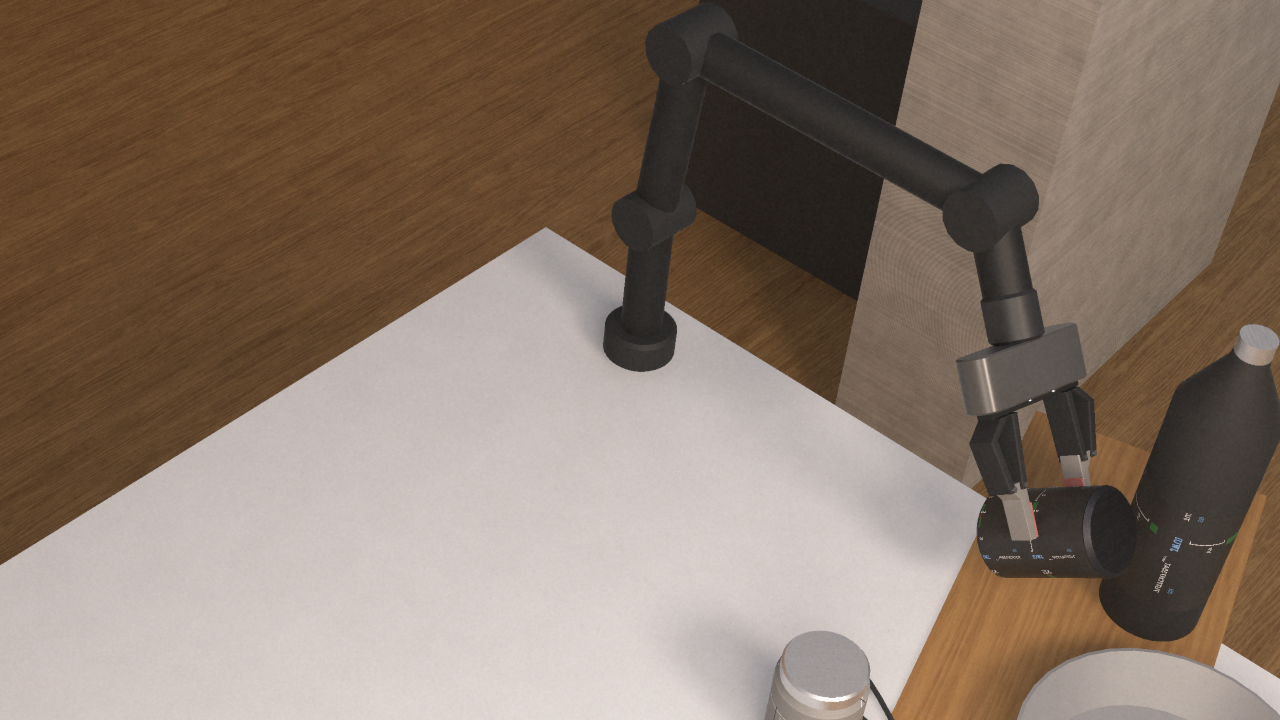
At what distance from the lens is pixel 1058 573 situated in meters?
1.46

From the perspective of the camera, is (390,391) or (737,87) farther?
(390,391)

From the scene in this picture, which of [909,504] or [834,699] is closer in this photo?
[834,699]

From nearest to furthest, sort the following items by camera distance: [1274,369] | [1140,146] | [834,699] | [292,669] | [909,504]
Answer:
[834,699] → [292,669] → [909,504] → [1140,146] → [1274,369]

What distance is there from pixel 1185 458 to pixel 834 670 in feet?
1.08

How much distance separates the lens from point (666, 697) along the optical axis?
1.47 metres

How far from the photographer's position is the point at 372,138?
11.610ft

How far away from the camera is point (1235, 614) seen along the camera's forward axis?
280.4cm

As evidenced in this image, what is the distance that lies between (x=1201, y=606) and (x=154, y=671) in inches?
34.36

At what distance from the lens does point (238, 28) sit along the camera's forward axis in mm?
3788

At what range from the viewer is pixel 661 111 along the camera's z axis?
156.9cm

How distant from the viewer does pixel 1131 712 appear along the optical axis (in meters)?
1.49

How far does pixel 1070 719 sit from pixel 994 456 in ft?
0.78

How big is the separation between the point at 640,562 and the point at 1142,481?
1.409 ft

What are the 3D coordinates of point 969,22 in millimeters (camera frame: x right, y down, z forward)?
(447, -458, 2458)

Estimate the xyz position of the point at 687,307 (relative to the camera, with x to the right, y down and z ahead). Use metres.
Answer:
(0.085, -0.094, 3.240)

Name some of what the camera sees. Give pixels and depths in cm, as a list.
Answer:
- can (1065, 534): 143.5 cm
- jar (819, 679): 137.0 cm

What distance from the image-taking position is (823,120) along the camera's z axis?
4.860ft
